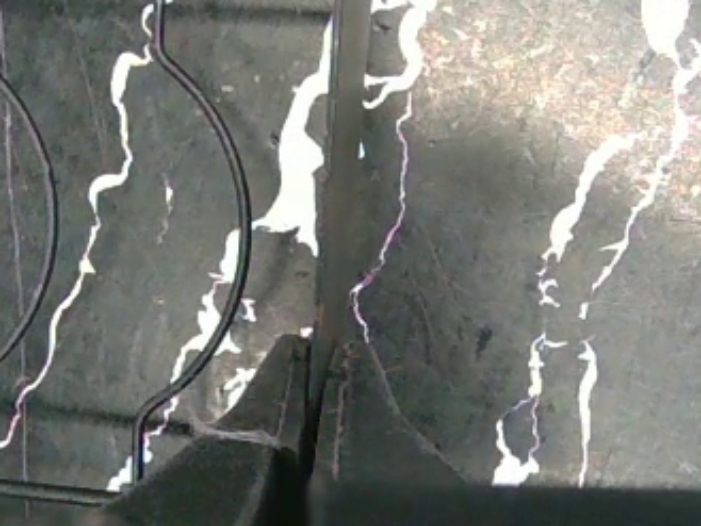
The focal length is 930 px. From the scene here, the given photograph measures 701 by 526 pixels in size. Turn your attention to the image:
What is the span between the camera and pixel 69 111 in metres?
0.183

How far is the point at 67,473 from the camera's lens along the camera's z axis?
19.2 cm

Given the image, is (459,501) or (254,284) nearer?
(459,501)

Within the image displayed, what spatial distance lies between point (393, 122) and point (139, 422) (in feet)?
0.260

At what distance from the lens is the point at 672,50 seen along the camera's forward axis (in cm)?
16.8

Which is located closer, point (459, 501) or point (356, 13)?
point (459, 501)

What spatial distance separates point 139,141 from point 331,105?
0.039 meters

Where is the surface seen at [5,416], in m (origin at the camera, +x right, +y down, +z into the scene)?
(-0.071, 0.032, 0.192)

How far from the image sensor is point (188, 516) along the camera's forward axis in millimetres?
78

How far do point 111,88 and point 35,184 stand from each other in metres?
0.025

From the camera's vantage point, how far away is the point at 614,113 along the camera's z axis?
0.171m

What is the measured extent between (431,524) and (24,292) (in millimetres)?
169

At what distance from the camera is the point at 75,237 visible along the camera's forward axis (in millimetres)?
186

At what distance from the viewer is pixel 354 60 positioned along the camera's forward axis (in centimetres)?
17.5

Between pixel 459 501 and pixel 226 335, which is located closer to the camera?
pixel 459 501

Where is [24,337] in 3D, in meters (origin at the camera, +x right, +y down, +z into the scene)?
(-0.066, 0.015, 0.190)

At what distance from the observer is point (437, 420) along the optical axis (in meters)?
0.182

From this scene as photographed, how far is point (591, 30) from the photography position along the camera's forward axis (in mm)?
170

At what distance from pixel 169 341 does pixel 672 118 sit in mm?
106

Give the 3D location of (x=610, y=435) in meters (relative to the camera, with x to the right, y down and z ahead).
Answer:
(0.050, 0.033, 0.178)
